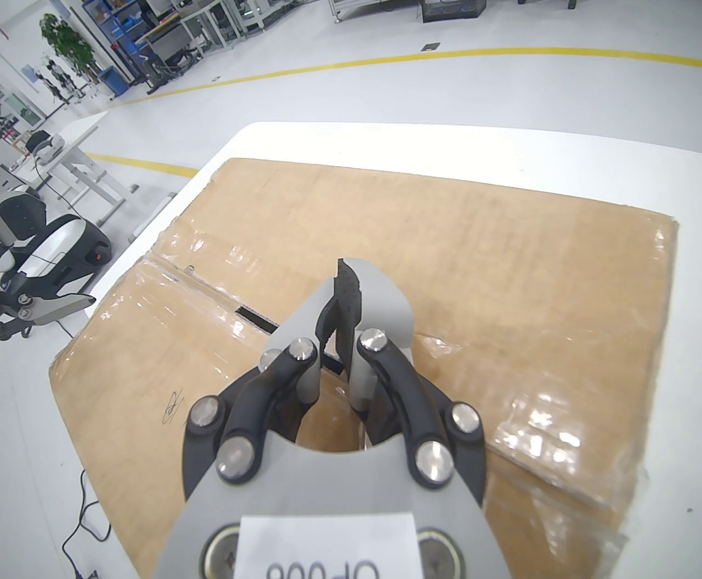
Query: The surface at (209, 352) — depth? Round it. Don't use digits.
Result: fourteen centimetres
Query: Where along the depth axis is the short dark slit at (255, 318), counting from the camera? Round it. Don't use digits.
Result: fourteen centimetres
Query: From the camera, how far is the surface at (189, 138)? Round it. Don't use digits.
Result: two hundred forty centimetres
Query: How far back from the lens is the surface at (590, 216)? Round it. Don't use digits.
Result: eleven centimetres
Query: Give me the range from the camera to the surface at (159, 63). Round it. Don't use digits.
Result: three hundred eighty centimetres
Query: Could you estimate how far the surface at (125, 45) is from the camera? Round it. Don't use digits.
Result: three hundred sixty-five centimetres
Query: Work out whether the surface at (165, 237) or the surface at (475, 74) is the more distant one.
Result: the surface at (475, 74)
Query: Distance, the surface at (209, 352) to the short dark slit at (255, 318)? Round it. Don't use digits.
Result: three centimetres
